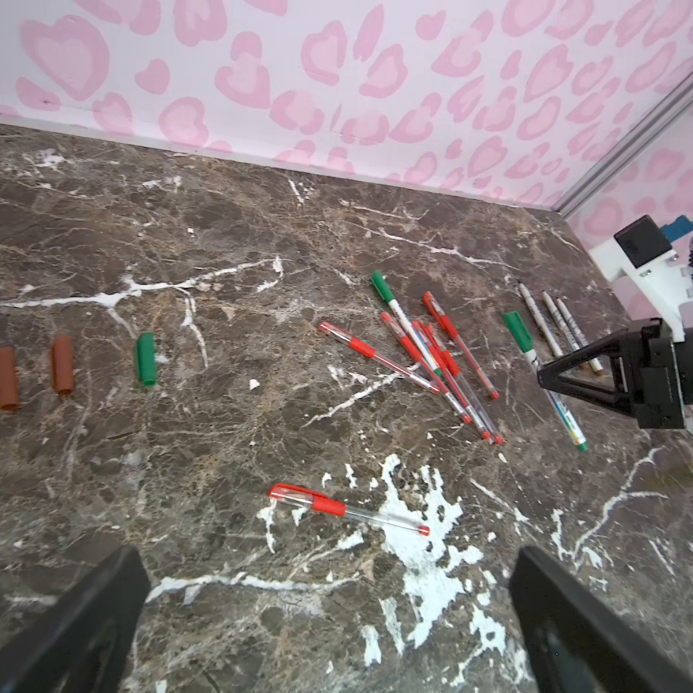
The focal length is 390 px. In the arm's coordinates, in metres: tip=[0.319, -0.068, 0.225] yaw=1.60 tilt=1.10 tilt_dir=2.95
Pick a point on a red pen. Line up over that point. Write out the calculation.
Red pen: pixel (298, 496)
Going straight down, the gripper lands at: (195, 605)
Gap right in the image: about 0.069 m
Gap up in the image: about 0.069 m
Image right, in the arm's axes = (cos(yaw), sin(yaw)) = (cos(1.60), sin(1.60)) = (-0.029, 1.000)
Image up, in the arm's axes = (-sin(yaw), cos(yaw)) = (-1.000, -0.029)
Move = gap right * image right + gap up * image up = 0.069 * (-0.029, 1.000) + 0.069 * (-1.000, -0.029) = (-0.071, 0.067) m
New position = tip + move = (0.319, -0.068) + (-0.071, 0.067) = (0.248, -0.001) m
Length of the move = sqrt((-0.071)^2 + 0.067^2) = 0.098 m
Lined up to begin with (within 0.02 m)? 0.098 >= 0.02, so no
